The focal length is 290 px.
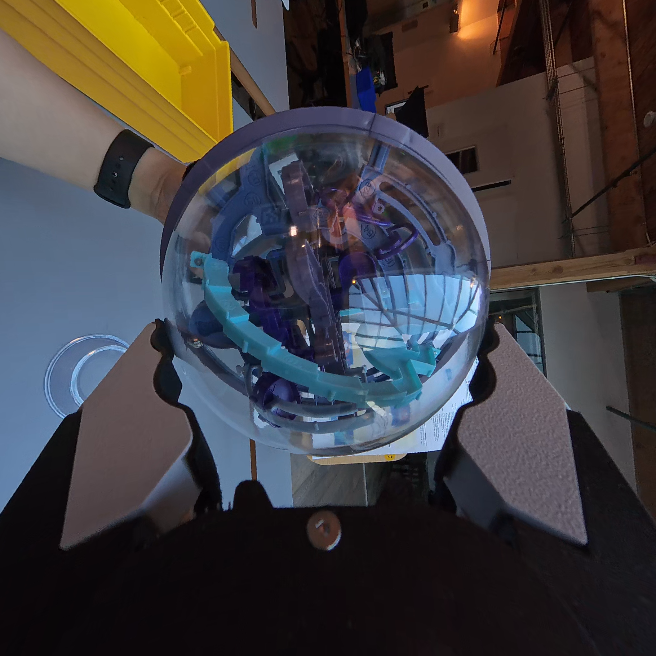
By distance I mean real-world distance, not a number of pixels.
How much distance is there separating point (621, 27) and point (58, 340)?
5.719 m

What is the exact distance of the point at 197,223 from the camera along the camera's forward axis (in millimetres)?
110

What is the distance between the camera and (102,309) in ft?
1.246

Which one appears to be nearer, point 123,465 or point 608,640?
point 608,640

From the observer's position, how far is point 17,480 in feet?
0.959

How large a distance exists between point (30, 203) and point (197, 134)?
23.8 centimetres

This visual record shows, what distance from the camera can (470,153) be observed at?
4.309 meters

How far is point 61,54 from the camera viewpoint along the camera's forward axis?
32.2 cm

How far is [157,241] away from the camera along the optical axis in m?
0.448

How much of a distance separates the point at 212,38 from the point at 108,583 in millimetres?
719

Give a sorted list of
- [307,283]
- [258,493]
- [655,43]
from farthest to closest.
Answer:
[655,43]
[307,283]
[258,493]

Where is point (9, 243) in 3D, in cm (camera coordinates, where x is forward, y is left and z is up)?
(30.1, 32.8, 8.7)

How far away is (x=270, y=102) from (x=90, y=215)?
0.587 m

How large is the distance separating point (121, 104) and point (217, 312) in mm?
472

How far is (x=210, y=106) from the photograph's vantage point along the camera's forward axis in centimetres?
51.1

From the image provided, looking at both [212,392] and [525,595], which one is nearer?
[525,595]

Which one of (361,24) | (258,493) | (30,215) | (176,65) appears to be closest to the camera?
(258,493)

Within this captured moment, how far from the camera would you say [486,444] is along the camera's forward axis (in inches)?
2.69

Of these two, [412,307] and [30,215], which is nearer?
[412,307]

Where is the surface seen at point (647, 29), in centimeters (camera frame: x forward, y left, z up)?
(291.6, -323.3, 301.9)

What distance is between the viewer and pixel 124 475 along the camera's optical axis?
6.3 cm

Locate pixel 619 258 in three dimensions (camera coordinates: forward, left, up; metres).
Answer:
(2.267, -2.286, 0.543)

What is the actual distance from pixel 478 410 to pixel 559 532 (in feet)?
0.094
